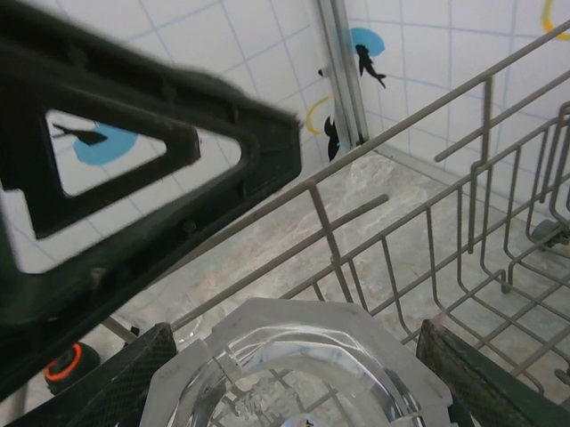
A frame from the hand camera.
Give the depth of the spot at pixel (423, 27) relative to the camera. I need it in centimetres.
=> 42.0 centimetres
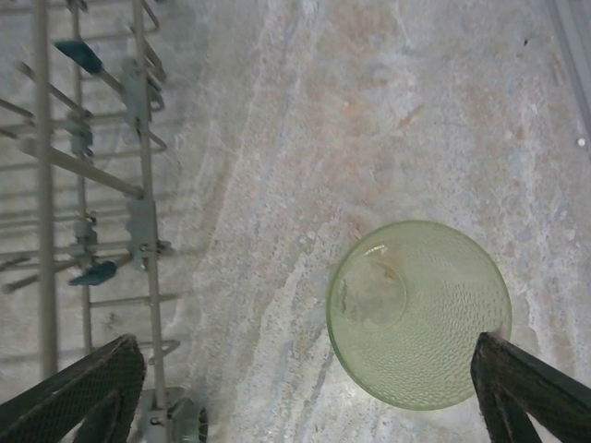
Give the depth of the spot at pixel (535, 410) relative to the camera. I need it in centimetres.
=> 6.9 centimetres
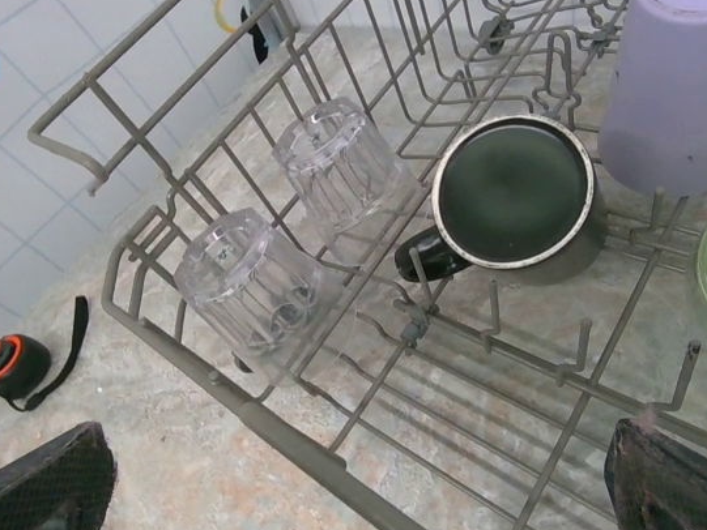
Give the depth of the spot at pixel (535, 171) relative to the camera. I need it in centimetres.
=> 25.1 centimetres
